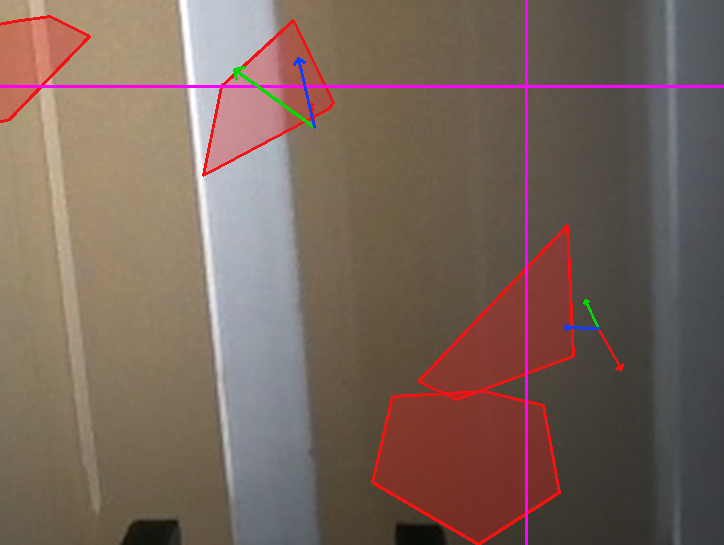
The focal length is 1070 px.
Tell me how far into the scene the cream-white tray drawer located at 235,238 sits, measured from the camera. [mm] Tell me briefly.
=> Approximately 135 millimetres.
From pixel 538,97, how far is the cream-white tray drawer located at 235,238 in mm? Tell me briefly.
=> That's roughly 96 millimetres.
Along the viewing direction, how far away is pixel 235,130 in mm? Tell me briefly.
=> The camera is 133 millimetres from pixel 235,130.
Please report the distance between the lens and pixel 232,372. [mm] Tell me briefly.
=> I'd estimate 138 millimetres.
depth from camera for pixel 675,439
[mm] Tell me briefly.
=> I'd say 162 millimetres.
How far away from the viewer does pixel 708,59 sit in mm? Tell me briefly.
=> The camera is 150 millimetres from pixel 708,59.
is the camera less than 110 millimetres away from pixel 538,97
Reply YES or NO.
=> NO.
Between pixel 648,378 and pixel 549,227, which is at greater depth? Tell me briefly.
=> Pixel 549,227 is more distant.
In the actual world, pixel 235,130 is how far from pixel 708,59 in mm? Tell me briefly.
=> They're about 68 millimetres apart.
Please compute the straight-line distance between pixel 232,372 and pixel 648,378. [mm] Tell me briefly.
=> The distance is about 69 millimetres.
